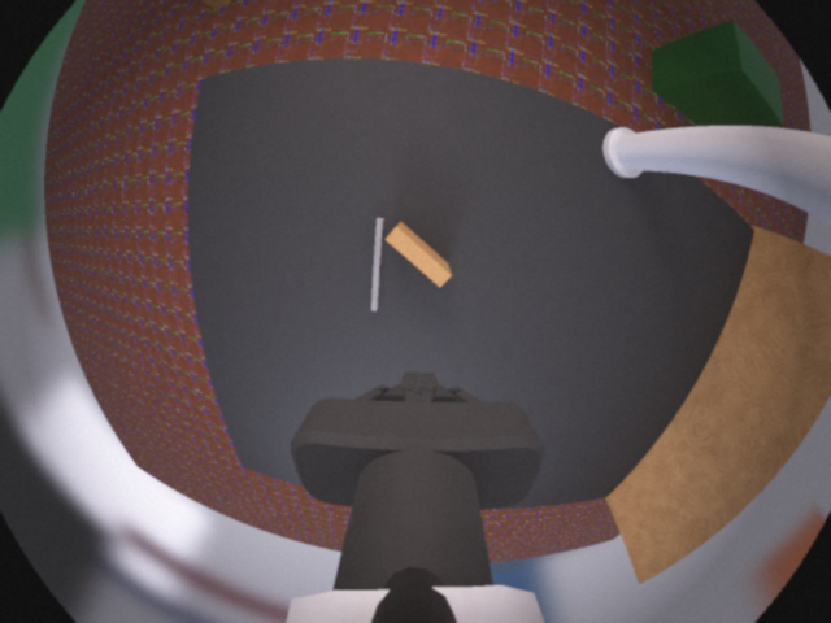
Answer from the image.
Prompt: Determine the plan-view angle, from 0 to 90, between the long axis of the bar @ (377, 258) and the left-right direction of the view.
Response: About 84 deg.

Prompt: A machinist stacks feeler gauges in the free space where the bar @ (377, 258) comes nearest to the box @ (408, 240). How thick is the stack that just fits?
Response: About 0.5 inches.

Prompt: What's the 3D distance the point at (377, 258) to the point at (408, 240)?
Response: About 3.3 inches.

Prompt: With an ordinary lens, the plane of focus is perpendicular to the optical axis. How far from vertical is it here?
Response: About 66 deg.

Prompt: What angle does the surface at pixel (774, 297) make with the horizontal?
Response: About 90 deg.

